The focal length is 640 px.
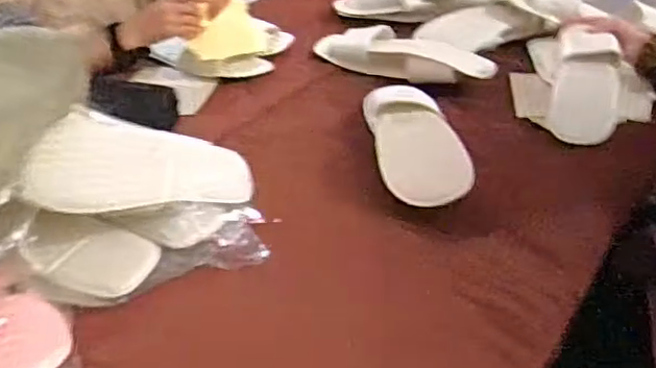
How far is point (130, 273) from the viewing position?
2.541 feet

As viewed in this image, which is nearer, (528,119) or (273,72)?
(528,119)

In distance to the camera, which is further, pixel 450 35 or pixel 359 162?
pixel 450 35

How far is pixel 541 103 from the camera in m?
1.00

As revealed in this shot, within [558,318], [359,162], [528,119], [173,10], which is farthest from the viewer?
[173,10]

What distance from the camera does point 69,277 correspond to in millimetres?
765

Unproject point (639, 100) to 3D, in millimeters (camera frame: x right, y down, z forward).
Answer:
(536, -143, 1028)

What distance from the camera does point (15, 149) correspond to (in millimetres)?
728

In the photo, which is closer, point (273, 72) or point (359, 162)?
point (359, 162)

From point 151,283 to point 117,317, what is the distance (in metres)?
0.05

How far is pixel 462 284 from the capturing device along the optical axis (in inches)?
28.44

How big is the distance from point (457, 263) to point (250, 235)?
25.4 centimetres

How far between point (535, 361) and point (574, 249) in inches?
5.22

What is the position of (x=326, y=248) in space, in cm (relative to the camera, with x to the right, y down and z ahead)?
(0.1, 7.9, 79.8)

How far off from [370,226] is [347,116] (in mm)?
282

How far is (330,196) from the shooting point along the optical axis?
2.861 ft

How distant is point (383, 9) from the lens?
1.36m

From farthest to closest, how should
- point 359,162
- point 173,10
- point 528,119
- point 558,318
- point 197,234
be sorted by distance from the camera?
point 173,10
point 528,119
point 359,162
point 197,234
point 558,318

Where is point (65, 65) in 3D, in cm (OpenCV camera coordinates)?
(-31.8, -14.7, 82.5)

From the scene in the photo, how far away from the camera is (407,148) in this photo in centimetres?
88.0

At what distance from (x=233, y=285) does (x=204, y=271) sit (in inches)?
1.49

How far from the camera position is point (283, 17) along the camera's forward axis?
1.43 meters

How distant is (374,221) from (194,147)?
9.81 inches
